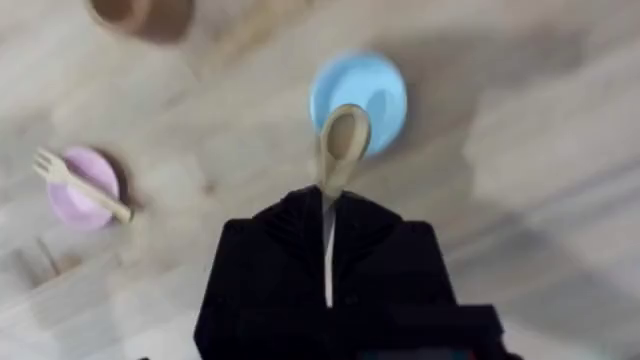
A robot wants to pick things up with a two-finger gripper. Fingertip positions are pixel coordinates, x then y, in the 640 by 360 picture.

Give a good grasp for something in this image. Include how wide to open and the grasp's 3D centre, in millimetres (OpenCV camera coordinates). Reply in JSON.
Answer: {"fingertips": [[76, 143], [101, 231]], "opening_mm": 90, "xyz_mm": [-232, 13, 361]}

